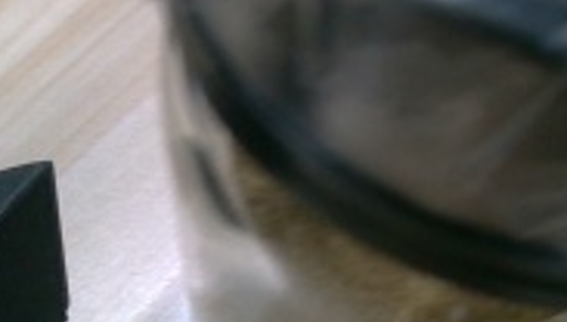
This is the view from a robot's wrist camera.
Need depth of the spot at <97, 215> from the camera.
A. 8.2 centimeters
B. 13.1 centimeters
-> B. 13.1 centimeters
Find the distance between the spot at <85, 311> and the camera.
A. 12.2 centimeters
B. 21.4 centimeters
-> A. 12.2 centimeters
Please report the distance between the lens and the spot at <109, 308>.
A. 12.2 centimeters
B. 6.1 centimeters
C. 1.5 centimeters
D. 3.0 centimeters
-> A. 12.2 centimeters
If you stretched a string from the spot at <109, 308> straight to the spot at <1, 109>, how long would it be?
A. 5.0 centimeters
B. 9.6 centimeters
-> A. 5.0 centimeters
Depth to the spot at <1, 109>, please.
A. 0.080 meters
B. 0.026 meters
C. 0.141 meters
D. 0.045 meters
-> C. 0.141 meters
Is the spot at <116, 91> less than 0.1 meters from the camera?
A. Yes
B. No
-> B. No
